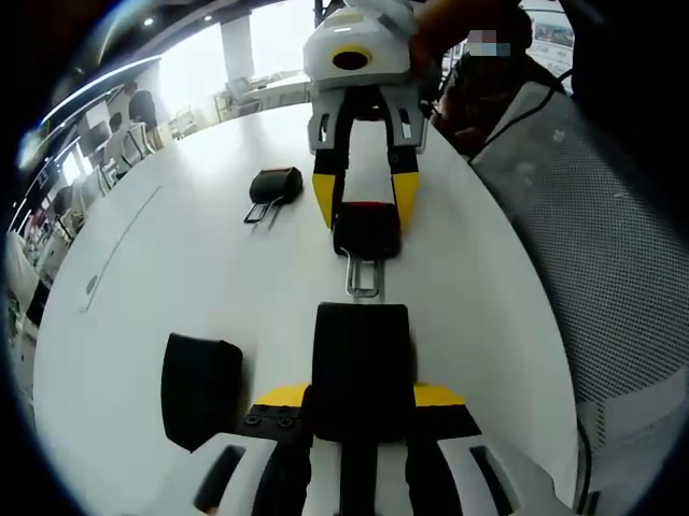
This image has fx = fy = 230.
The distance from the camera to the spot at pixel x=211, y=354 is ten centimetres.
The distance from the camera to the spot at pixel x=190, y=327 is fourteen centimetres.
The distance from the camera to the spot at pixel x=508, y=144 is twenty-one centimetres.
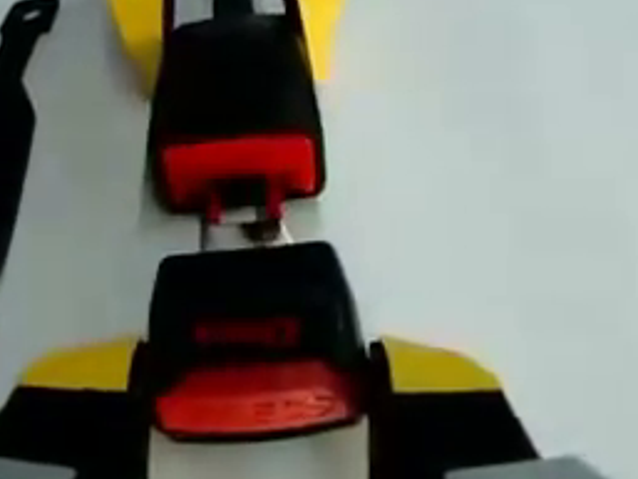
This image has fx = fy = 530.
The distance from the camera to the spot at pixel x=130, y=172 is seventeen centimetres.
The distance from the camera to the spot at pixel x=621, y=450 is twelve centimetres.
The distance from the camera to the spot at pixel x=445, y=16 is twenty-two centimetres.
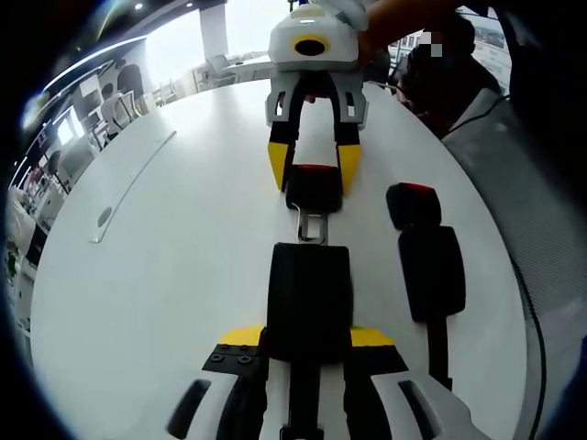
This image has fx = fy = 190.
The distance from the camera to the spot at pixel x=406, y=327 is twelve centimetres.
The distance from the camera to the spot at pixel x=160, y=122 is forty-one centimetres.
The distance from the camera to the spot at pixel x=165, y=197 is twenty centimetres.
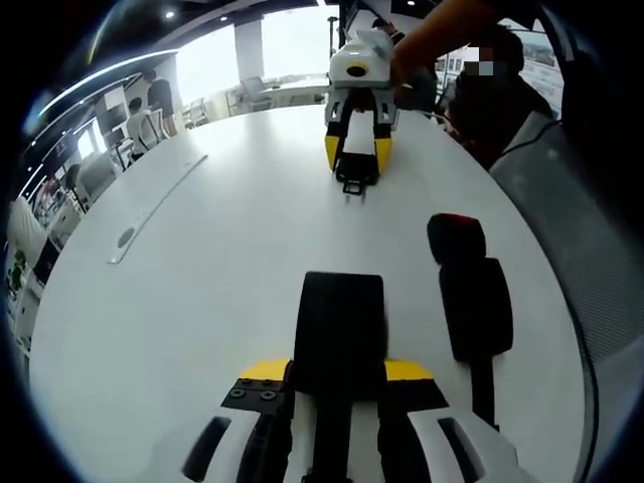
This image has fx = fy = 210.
The distance from the camera to the spot at pixel x=364, y=120 is forty-seven centimetres.
The distance from the camera to the spot at pixel x=196, y=235 is twenty centimetres.
The distance from the camera to the spot at pixel x=310, y=318 is eleven centimetres.
